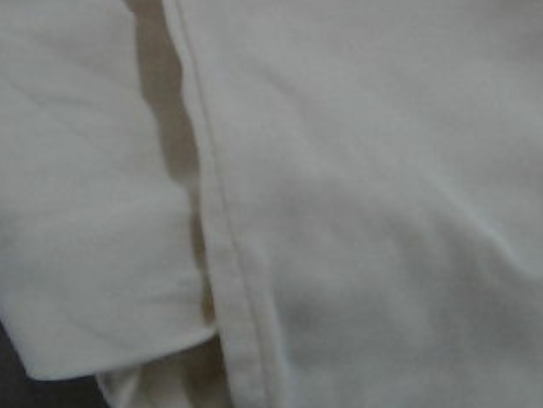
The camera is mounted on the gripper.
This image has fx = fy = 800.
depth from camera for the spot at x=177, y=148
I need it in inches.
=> The camera is 6.1 inches from the spot at x=177, y=148.
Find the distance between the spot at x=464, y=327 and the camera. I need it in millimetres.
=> 170 millimetres.
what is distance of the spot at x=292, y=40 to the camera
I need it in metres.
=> I'd say 0.170 metres.
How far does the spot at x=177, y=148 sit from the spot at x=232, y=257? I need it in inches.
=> That's roughly 0.9 inches.
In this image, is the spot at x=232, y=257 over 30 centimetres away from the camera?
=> no
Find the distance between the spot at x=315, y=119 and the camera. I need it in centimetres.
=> That's 16.3 centimetres.
